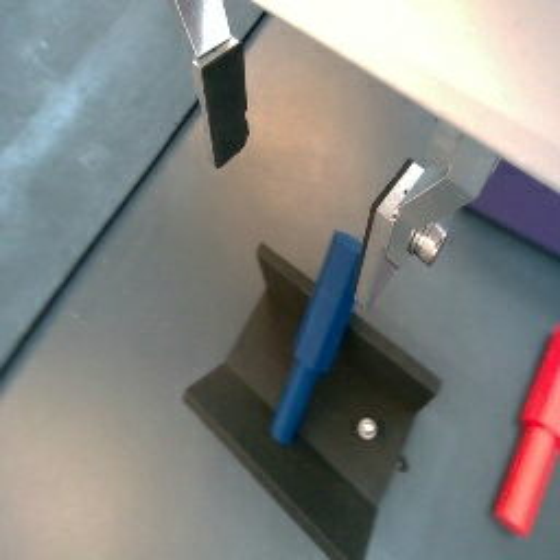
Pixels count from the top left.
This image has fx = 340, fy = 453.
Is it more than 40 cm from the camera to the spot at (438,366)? No.
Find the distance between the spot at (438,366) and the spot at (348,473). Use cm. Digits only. 8.1
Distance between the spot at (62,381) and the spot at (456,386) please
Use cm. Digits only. 28.4
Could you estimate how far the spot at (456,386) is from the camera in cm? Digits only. 22.1
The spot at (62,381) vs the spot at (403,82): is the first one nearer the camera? No.
